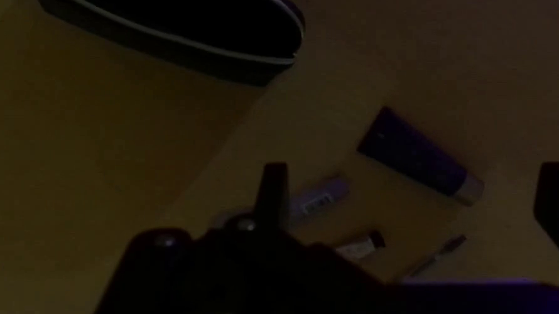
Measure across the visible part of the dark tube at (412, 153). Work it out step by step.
Actual size ≈ 12.3 cm
Opposite edges: (369, 127), (480, 195)
Size in pixels = √((480 - 369)² + (195 - 127)²) = 130 px
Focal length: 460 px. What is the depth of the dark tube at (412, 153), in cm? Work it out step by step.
Distance = focal length × actual size / size in pixels = 460 × 12.3 / 130 = 43.5 cm
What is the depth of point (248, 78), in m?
0.347
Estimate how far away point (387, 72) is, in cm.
40.4
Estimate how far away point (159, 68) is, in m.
0.379
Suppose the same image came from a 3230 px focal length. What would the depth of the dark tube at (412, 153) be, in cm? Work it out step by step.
Distance = focal length × actual size / size in pixels = 3230 × 12.3 / 130 = 305.6 cm
